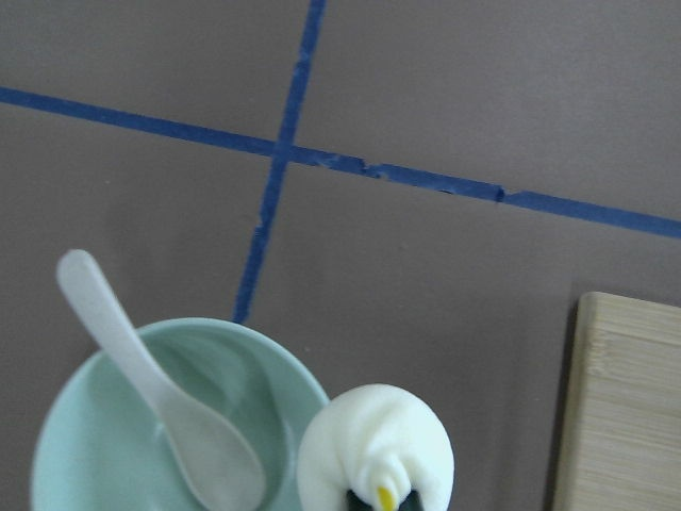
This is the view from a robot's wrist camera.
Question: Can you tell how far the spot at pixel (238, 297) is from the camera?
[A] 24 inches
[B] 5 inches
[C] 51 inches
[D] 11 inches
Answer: D

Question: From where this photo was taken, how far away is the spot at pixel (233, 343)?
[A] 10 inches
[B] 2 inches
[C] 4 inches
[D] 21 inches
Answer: A

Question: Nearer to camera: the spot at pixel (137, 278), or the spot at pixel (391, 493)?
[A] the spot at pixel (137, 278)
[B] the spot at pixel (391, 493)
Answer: B

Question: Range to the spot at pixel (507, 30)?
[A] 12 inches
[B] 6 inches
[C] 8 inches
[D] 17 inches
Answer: A

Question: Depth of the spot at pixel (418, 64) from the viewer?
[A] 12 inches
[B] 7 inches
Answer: A

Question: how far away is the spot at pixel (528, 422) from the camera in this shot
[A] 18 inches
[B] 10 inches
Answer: B

